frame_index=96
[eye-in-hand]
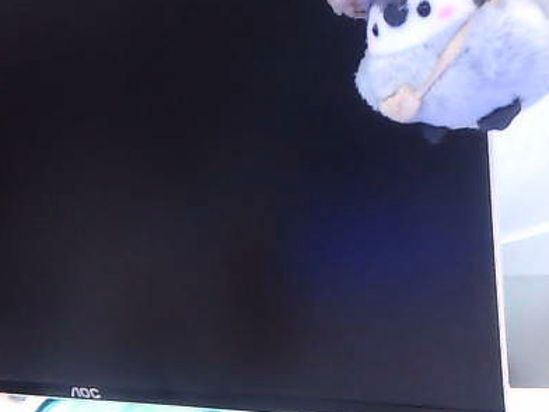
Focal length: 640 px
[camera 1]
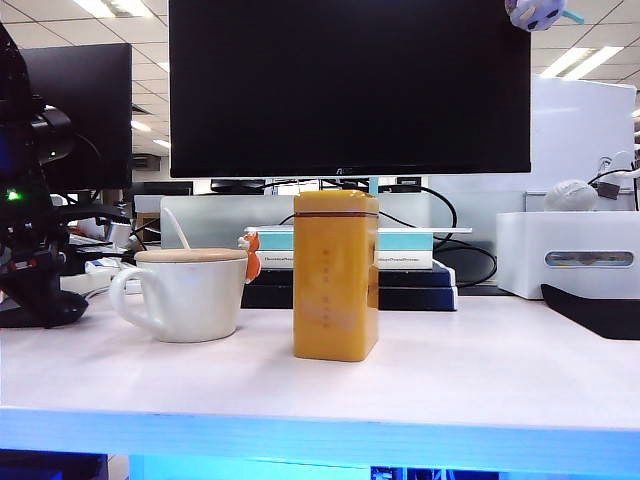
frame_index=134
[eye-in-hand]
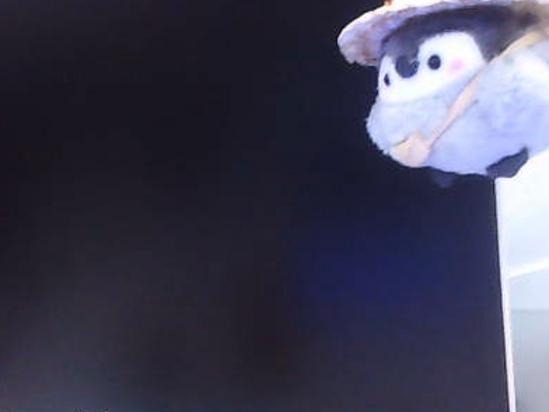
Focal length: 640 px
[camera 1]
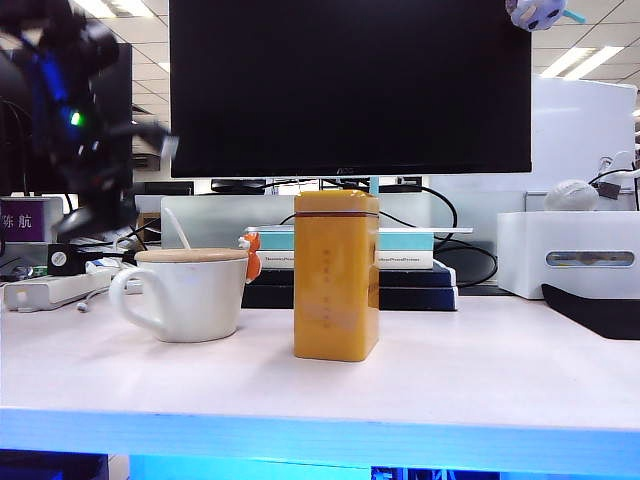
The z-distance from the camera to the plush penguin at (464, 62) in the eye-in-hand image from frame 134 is 18.4 cm.
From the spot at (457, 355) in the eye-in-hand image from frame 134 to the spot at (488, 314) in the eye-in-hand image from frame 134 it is 2.8 cm.
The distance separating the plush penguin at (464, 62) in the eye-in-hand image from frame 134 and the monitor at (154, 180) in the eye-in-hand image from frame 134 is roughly 17.1 cm.
